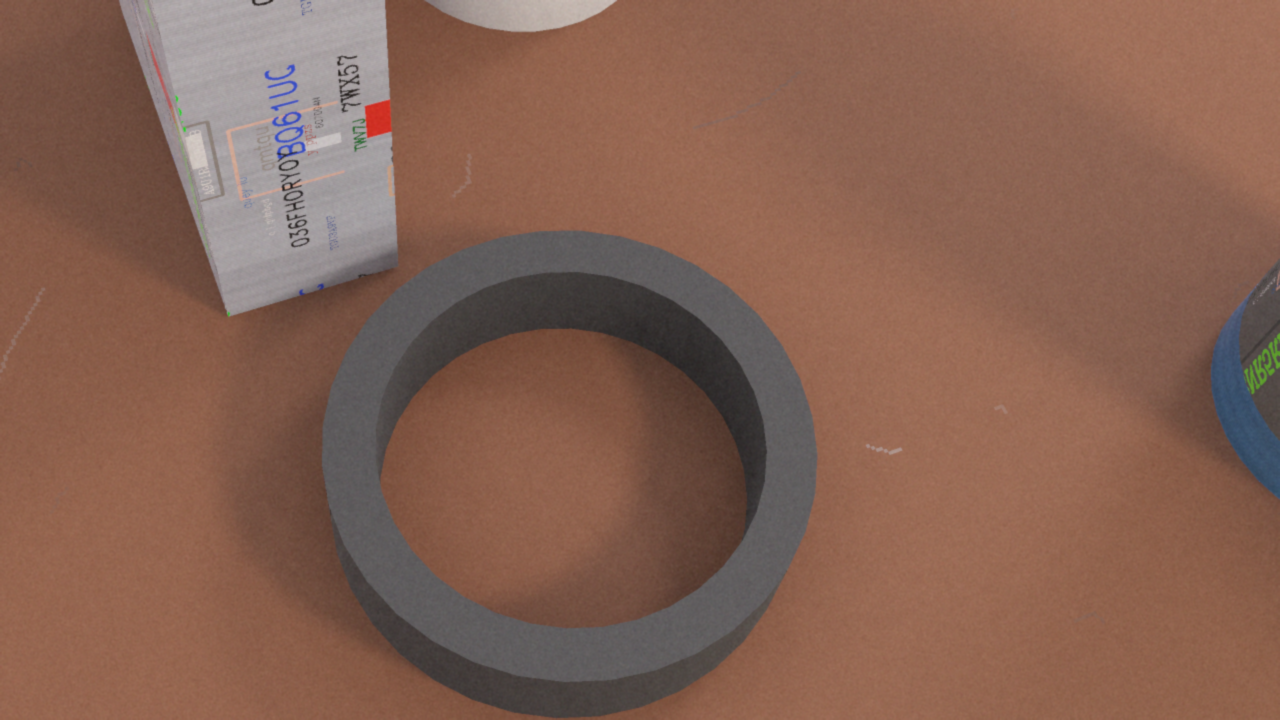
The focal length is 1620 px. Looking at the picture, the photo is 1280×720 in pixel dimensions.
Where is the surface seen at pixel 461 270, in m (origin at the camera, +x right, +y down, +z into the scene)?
(-0.036, -0.018, 0.330)

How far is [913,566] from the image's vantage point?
336mm

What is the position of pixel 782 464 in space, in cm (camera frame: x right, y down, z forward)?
(2.8, 2.0, 31.7)

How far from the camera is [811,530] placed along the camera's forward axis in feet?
1.11

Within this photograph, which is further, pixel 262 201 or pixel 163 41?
pixel 262 201

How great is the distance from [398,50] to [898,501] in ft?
0.52

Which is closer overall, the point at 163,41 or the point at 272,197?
the point at 163,41

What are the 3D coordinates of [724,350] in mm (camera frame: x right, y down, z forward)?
(17, -2, 330)

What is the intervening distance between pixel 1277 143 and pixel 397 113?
0.21 metres

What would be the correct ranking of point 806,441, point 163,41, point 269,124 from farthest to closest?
point 806,441, point 269,124, point 163,41

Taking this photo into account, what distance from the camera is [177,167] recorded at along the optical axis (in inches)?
14.05

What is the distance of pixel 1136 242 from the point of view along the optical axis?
0.38 metres

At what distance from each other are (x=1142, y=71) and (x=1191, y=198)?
3.8 cm

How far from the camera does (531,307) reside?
0.34 meters

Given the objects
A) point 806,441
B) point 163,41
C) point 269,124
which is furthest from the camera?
point 806,441

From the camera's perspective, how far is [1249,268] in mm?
380

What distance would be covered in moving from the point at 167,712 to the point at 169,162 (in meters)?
0.12

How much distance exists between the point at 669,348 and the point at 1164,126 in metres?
0.14

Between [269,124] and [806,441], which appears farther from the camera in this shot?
[806,441]

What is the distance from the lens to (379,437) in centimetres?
32.0

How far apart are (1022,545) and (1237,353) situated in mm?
65

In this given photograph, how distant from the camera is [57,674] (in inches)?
12.11

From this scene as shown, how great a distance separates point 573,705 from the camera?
306mm
